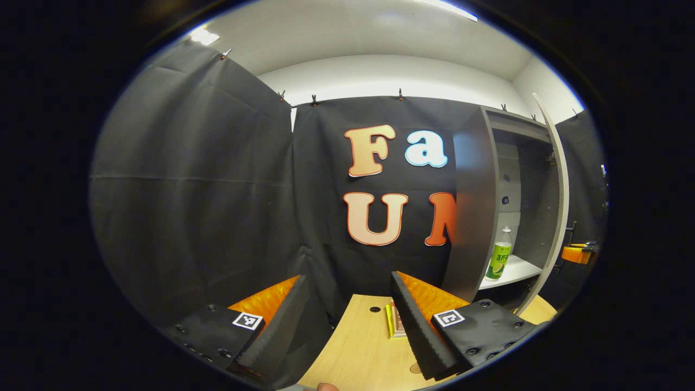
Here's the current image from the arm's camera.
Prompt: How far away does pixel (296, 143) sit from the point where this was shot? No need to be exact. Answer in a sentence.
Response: Along the camera's viewing axis, pixel (296, 143) is 97 centimetres out.

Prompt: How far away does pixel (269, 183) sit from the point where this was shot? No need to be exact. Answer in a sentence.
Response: Along the camera's viewing axis, pixel (269, 183) is 76 centimetres out.

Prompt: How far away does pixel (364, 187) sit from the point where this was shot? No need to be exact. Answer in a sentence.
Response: Along the camera's viewing axis, pixel (364, 187) is 91 centimetres out.

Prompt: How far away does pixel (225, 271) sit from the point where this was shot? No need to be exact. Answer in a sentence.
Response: Along the camera's viewing axis, pixel (225, 271) is 46 centimetres out.

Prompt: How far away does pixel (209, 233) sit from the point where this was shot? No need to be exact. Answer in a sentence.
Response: Along the camera's viewing axis, pixel (209, 233) is 44 centimetres out.

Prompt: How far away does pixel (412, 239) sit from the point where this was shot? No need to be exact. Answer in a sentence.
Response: Along the camera's viewing axis, pixel (412, 239) is 83 centimetres out.

